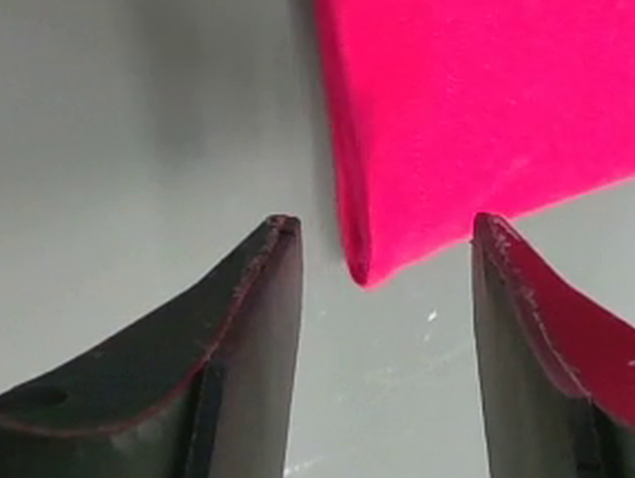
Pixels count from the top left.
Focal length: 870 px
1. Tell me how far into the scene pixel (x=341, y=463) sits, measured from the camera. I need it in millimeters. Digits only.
235
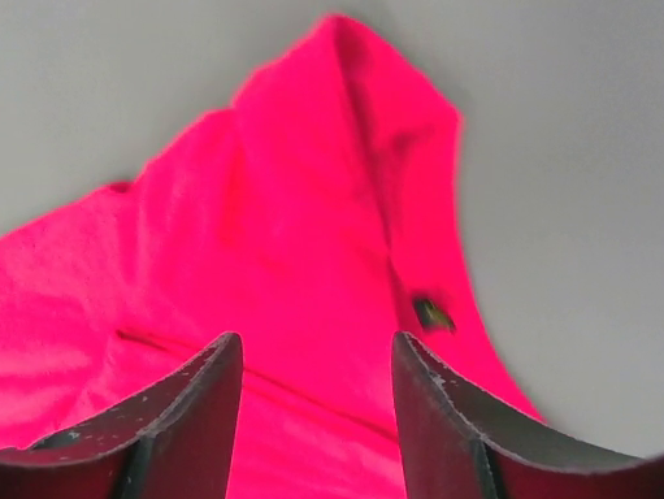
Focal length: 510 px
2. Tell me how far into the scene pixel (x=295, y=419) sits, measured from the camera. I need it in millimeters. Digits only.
240
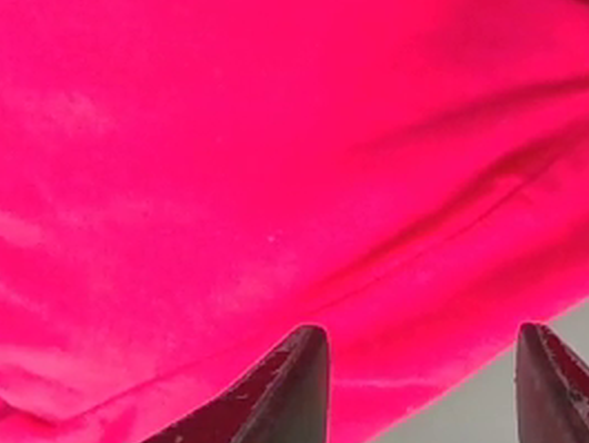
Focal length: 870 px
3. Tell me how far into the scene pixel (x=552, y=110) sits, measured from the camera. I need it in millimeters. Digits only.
156
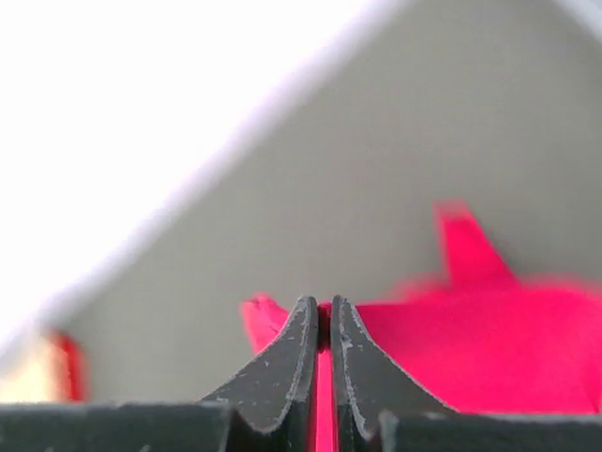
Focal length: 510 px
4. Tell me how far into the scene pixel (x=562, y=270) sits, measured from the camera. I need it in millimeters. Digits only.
477
